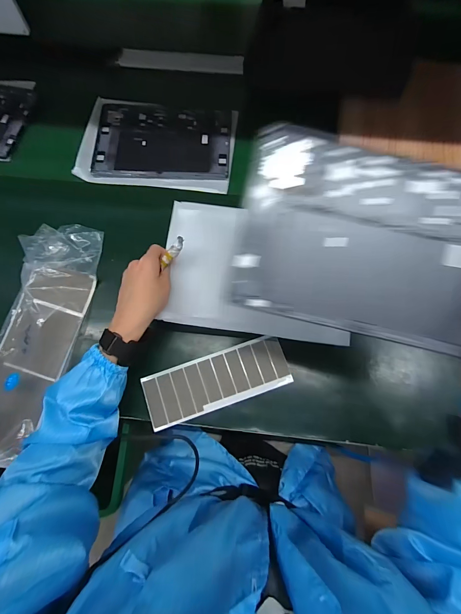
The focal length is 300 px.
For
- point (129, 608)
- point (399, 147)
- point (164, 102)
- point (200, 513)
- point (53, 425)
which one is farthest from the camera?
point (164, 102)

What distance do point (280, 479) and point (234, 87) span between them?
762 millimetres

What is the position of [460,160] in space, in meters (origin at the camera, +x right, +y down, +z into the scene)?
(0.401, -0.257, 0.529)

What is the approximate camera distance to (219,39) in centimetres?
100.8

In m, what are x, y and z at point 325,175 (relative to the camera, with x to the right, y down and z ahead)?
(0.088, -0.122, 0.280)

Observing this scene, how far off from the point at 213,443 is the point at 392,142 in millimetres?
641

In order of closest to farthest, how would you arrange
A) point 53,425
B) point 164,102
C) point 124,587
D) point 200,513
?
point 124,587 → point 53,425 → point 200,513 → point 164,102

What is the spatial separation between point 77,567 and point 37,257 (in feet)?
1.317

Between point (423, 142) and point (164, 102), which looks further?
point (164, 102)

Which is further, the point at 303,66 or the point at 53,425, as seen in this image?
the point at 303,66

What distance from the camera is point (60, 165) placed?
0.554 meters

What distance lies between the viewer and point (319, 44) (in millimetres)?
631

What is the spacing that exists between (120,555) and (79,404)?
0.154 metres

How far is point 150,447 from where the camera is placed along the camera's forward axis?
2.150ft

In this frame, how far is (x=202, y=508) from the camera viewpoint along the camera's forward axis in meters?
0.424

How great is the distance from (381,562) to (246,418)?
0.217 meters

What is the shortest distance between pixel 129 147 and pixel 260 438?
2.043 feet

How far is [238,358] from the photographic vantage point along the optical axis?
470mm

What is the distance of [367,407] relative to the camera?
0.451 metres

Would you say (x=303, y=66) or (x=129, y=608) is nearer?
(x=129, y=608)

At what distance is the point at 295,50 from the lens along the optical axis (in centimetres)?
65.1

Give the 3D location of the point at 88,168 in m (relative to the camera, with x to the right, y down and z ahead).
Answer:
(-0.261, -0.255, 0.557)

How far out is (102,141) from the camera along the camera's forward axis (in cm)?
57.8
